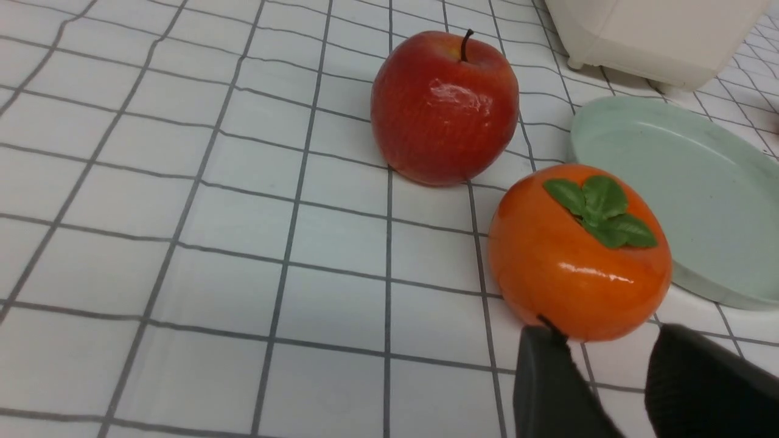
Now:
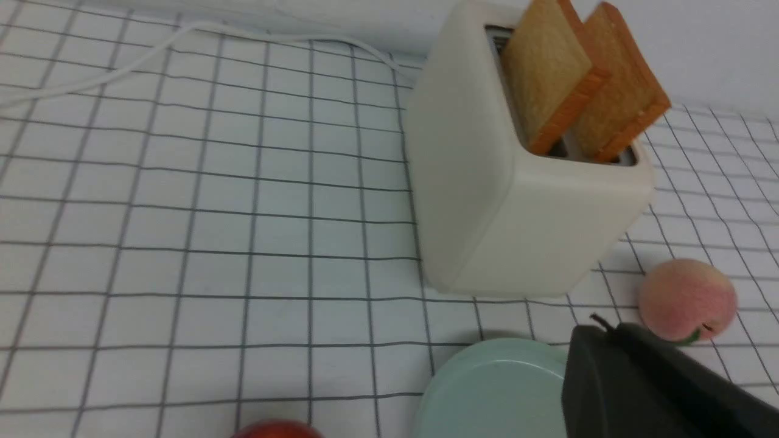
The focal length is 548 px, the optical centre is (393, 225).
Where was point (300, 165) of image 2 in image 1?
out of view
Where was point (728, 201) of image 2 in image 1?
out of view
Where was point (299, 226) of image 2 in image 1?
[433, 3]
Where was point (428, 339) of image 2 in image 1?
[569, 100]
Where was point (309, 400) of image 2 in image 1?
hidden
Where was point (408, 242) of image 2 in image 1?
[540, 37]
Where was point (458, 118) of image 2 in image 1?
out of view
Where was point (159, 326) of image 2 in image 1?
[308, 28]
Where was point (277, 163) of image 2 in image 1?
out of view
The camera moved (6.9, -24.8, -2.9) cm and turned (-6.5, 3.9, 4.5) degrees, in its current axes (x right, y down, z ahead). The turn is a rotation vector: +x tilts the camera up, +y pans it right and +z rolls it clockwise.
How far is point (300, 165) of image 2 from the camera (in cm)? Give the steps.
Same point in image 1: out of view, so can't triangulate
Depth by eye ≈ 53.4 cm
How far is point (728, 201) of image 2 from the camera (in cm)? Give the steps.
Same point in image 1: out of view, so can't triangulate
Depth by eye ≈ 70.7 cm
